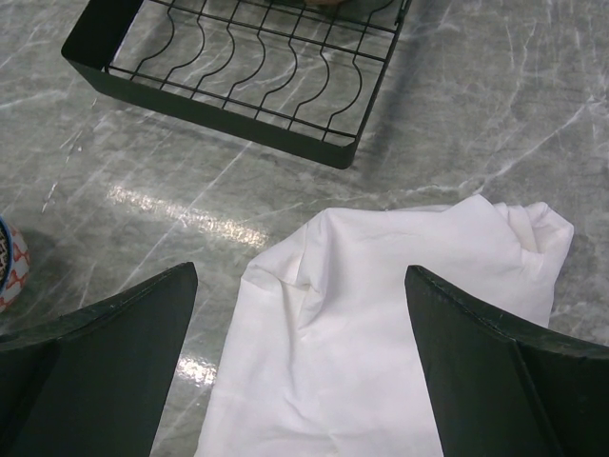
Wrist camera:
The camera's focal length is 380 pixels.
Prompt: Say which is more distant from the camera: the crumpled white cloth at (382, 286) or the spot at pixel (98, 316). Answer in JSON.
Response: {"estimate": "crumpled white cloth at (382, 286)"}

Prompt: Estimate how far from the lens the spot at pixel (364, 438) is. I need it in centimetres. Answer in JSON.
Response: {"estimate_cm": 30.5}

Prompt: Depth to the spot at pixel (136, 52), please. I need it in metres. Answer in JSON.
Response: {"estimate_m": 0.420}

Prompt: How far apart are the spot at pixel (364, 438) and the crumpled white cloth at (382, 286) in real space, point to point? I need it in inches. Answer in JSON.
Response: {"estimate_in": 5.0}

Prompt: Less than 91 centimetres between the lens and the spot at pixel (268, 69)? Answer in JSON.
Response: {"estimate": true}

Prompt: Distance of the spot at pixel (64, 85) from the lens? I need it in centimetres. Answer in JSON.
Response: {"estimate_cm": 41.5}

